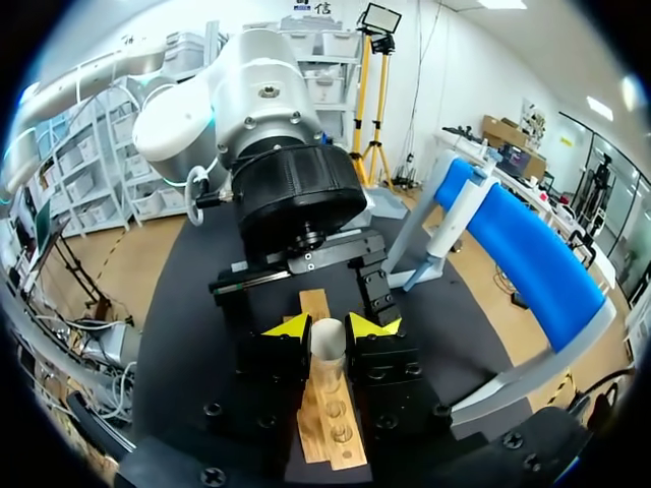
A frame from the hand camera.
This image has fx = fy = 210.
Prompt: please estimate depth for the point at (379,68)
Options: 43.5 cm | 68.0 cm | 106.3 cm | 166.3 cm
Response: 166.3 cm

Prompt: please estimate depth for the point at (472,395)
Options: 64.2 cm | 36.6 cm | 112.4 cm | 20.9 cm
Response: 20.9 cm

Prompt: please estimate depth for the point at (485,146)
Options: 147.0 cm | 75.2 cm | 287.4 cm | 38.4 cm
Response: 147.0 cm

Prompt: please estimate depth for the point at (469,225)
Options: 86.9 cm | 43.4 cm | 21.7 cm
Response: 21.7 cm

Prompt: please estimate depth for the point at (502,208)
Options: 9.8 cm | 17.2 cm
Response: 17.2 cm

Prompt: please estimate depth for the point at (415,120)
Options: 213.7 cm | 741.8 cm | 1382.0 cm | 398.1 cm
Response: 213.7 cm

